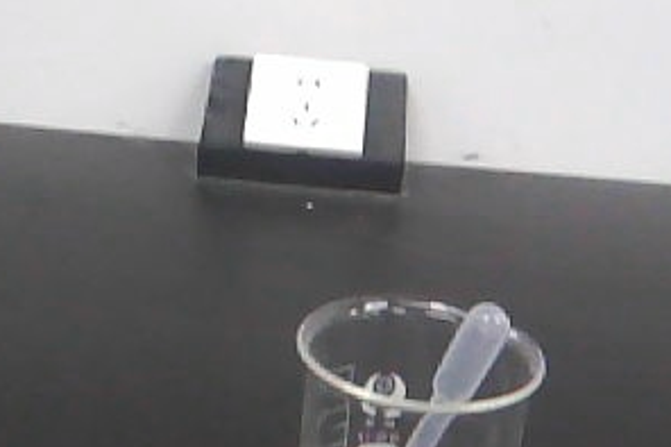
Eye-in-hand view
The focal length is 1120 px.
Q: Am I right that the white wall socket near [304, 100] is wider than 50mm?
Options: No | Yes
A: Yes
